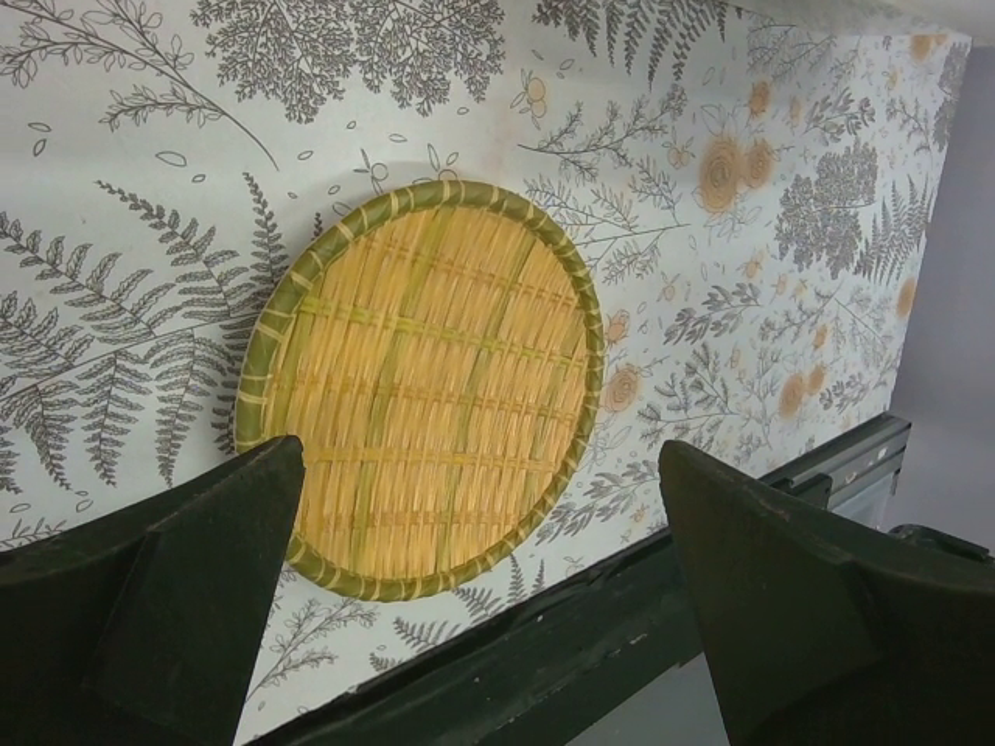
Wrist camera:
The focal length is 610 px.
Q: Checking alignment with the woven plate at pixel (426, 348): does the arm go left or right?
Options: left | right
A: left
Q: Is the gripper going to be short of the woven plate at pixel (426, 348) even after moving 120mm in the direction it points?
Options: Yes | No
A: No
